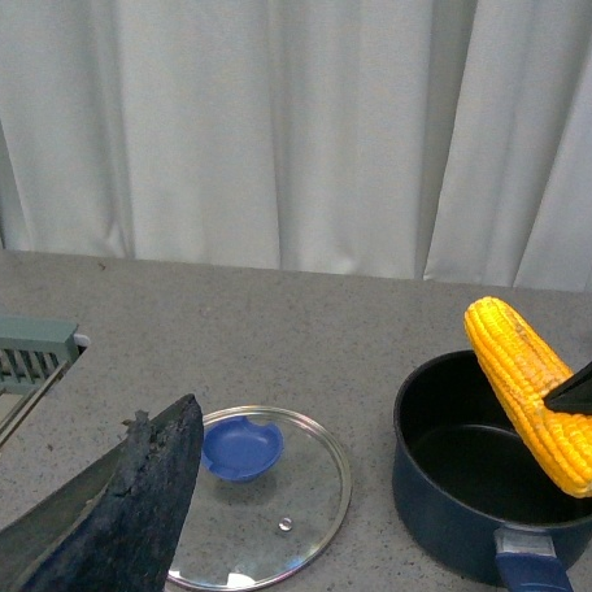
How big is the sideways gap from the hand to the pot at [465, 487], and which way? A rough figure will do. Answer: right by 3 inches
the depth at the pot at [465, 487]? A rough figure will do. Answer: about 16 inches
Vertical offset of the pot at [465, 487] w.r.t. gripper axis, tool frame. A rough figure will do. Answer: down by 10 inches
